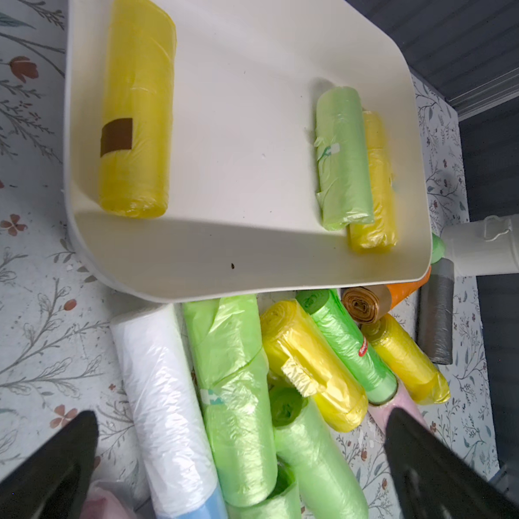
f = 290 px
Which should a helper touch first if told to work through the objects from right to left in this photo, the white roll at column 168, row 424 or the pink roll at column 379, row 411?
The pink roll.
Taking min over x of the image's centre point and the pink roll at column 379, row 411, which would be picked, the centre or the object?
The centre.
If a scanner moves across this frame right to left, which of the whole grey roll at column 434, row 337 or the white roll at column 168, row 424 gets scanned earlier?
The whole grey roll.
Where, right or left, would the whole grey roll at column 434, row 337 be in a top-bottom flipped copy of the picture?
Right.
